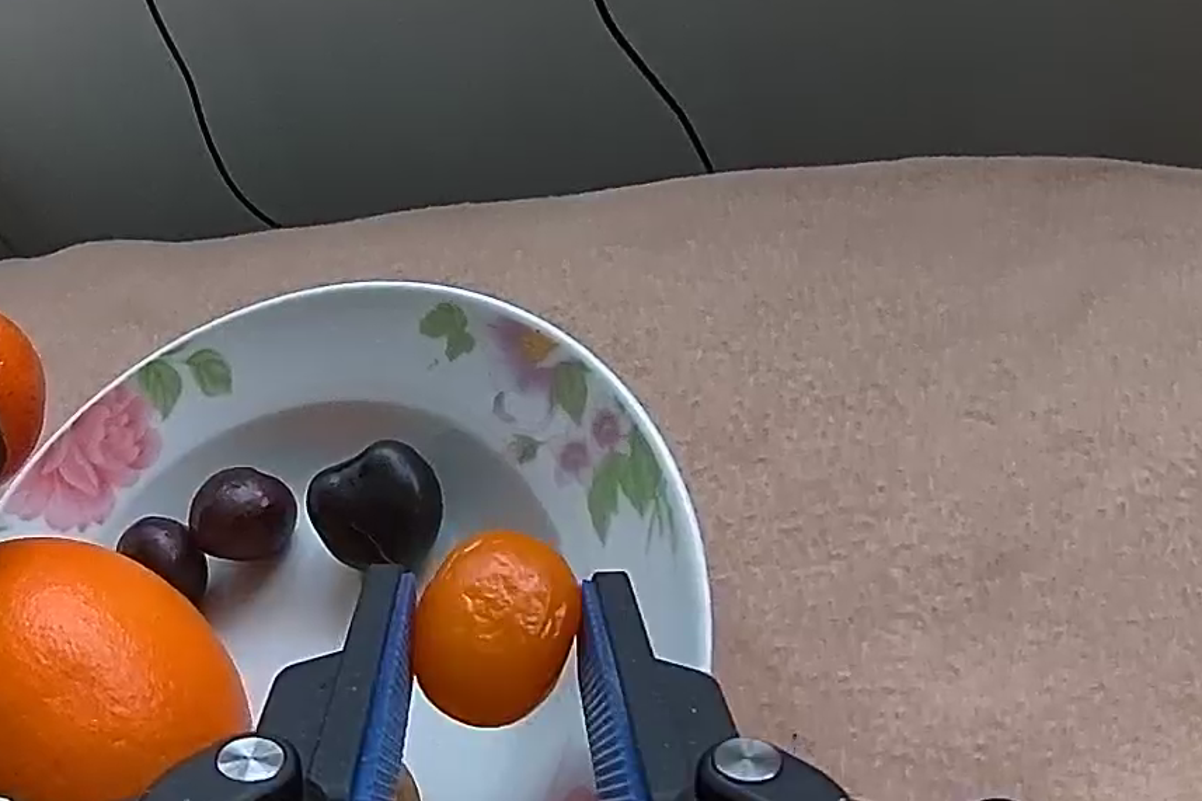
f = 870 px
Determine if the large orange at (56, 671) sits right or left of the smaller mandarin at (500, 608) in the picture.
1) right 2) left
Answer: 2
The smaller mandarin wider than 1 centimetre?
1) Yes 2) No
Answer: 1
